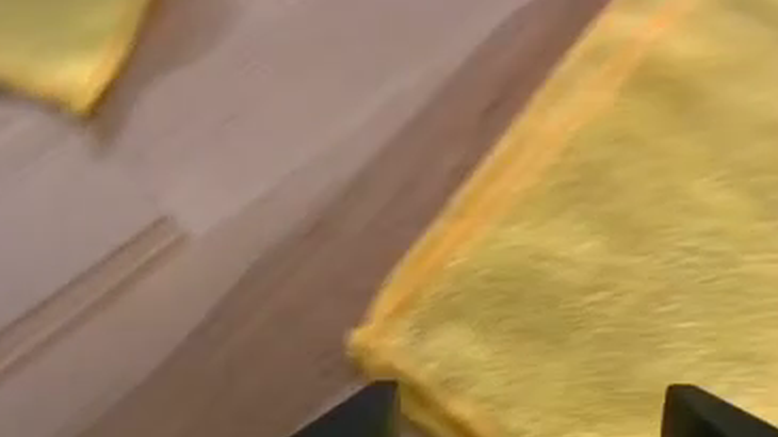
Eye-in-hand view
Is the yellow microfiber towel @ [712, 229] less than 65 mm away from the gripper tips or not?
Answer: no
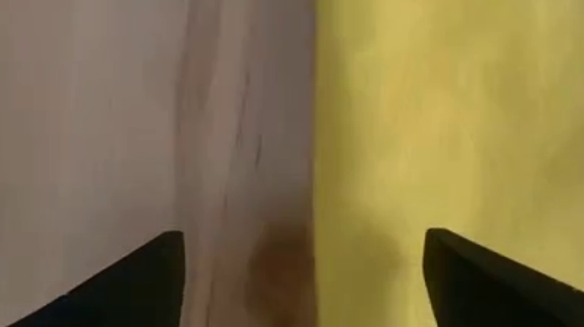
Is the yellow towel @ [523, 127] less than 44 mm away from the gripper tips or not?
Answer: no
